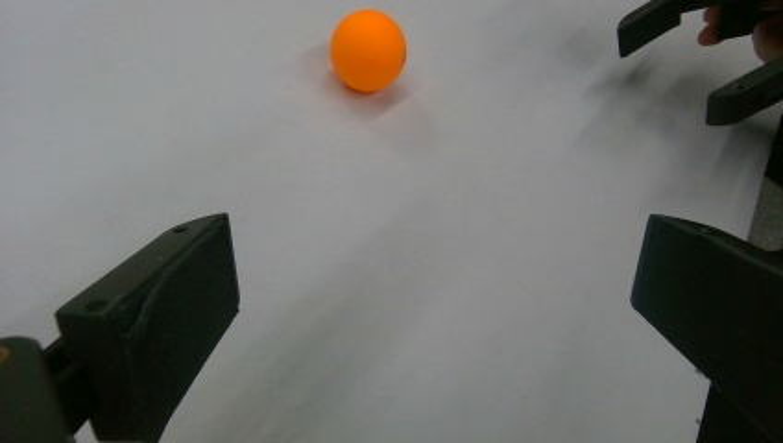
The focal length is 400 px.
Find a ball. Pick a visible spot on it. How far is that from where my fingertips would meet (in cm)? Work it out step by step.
Where the fingertips would meet: pixel (427, 244), depth ≈ 11.2 cm
Ball: pixel (368, 50), depth ≈ 19.7 cm
Ahead = object depth − fingertip depth = 19.7 − 11.2 = 8.5 cm
Right of the fingertips ≈ -2.1 cm
Down from the fingertips ≈ -9.1 cm
Total distance = √(ahead² + right² + down²) = √(8.5² + (-2.1)² + (-9.1)²) = 12.6 cm
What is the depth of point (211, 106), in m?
0.195
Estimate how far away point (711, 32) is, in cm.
26.4
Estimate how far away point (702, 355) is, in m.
0.074
